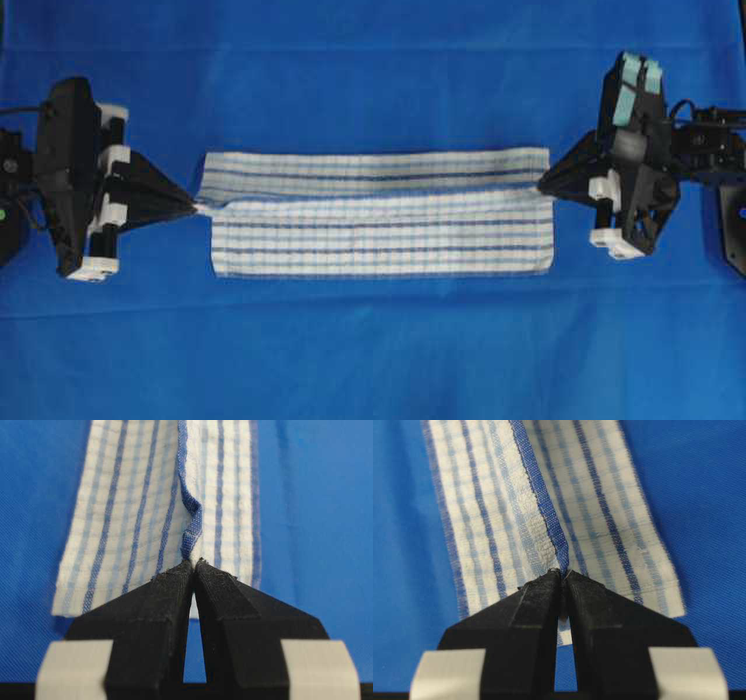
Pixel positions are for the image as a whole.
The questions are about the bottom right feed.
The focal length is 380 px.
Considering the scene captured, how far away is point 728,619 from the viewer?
22.5 centimetres

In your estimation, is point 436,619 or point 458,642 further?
point 436,619

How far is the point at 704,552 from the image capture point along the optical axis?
0.234m

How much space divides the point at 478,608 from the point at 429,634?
0.123 feet

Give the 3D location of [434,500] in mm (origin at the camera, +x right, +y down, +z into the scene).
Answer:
(-85, -45, 264)

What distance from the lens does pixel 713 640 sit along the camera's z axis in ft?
0.734

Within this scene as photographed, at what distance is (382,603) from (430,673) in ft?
0.689

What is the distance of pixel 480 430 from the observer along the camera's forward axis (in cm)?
26.8

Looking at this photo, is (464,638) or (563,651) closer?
(464,638)

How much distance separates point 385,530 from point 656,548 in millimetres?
185

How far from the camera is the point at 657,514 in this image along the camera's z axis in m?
0.242

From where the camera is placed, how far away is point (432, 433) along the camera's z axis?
0.272 metres

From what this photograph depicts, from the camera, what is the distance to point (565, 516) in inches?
9.75

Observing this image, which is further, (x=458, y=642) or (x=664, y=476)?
(x=664, y=476)

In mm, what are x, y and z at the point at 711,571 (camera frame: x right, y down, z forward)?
(94, 4, 232)

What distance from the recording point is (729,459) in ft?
0.797

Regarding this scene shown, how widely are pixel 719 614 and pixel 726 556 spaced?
36mm
